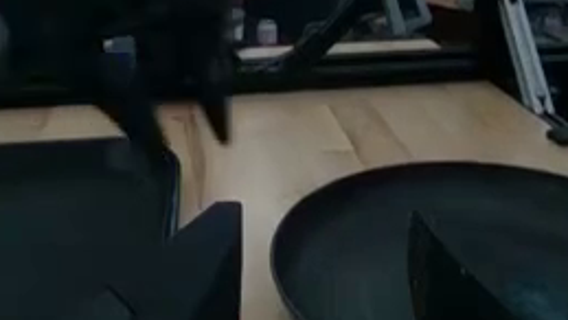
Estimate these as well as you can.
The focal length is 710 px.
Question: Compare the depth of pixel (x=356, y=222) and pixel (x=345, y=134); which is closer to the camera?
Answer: Pixel (x=356, y=222).

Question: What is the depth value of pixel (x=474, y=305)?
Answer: 8.3 cm.

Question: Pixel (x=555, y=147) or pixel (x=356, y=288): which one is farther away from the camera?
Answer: Pixel (x=555, y=147).

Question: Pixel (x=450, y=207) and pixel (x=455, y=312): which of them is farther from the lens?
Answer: Pixel (x=450, y=207).

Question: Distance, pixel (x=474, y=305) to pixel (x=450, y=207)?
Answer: 42.1 cm.

